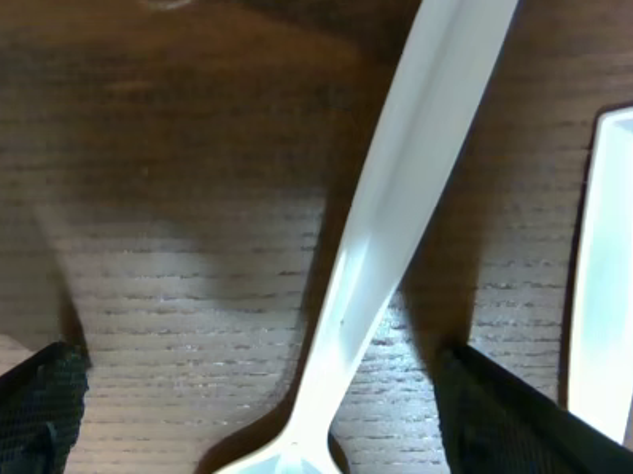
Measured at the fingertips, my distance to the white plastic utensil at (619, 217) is 6.6 cm.
